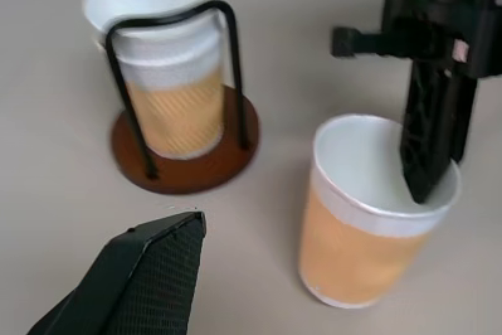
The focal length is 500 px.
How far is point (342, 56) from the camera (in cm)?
21.8
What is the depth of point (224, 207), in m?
0.312
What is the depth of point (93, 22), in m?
0.246
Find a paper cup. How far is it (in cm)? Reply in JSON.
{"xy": [364, 229], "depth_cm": 21.4}
